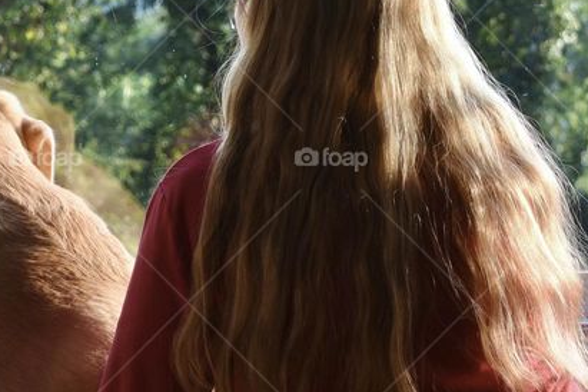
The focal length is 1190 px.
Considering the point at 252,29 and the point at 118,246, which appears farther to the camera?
the point at 118,246

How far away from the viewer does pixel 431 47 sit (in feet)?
4.24

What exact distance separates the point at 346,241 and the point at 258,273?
98 mm

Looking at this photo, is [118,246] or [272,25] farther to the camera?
[118,246]

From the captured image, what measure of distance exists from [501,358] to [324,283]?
7.9 inches

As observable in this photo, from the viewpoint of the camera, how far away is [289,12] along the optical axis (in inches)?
49.4

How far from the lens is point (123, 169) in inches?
81.7

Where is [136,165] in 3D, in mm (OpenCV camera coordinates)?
(-276, -54, 2080)

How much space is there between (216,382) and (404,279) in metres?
0.23

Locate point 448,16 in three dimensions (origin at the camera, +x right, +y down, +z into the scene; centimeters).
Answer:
(18, -20, 134)

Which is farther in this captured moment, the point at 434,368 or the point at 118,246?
the point at 118,246

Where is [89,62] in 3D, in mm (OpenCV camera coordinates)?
(-356, -233, 2064)

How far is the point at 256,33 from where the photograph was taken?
1281mm

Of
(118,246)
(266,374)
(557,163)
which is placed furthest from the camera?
(557,163)

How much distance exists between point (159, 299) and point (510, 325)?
14.6 inches

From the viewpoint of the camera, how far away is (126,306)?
4.15ft

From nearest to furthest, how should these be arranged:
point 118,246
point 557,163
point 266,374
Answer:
point 266,374
point 118,246
point 557,163

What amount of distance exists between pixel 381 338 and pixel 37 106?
1039 mm

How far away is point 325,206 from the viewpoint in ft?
3.98

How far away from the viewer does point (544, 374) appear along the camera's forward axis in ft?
4.19

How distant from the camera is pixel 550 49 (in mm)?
2075

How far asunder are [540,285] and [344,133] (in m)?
0.27

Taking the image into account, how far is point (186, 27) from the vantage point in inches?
81.6
